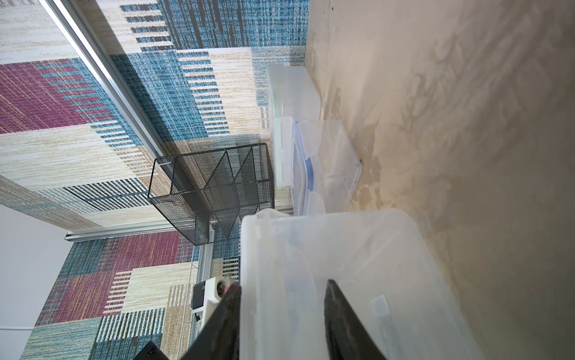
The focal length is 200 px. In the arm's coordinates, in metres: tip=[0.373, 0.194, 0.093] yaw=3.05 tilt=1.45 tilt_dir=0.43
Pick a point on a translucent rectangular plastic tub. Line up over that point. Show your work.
Translucent rectangular plastic tub: pixel (326, 164)
Spot straight below the gripper: (463, 265)
Error right in the picture ≈ -0.098 m
Error up in the picture ≈ -0.043 m (as if seen from straight overhead; perspective puts the point's pixel above the landing spot)
Picture right, in the arm's axes = (cos(yaw), sin(yaw)) = (cos(3.05), sin(3.05)) = (-0.996, 0.091)
Picture up, in the arm's axes = (-sin(yaw), cos(yaw)) = (-0.091, -0.996)
Move = error right · picture right + error up · picture up = -0.098 · (-0.996, 0.091) + (-0.043) · (-0.091, -0.996) = (0.102, 0.034) m
Target = tip + move = (0.373, 0.194) + (0.102, 0.034) = (0.475, 0.228) m
Distance to move = √(0.102² + 0.034²) = 0.108 m
Lined up already (within 0.02 m)? 0.108 ≥ 0.02, so no
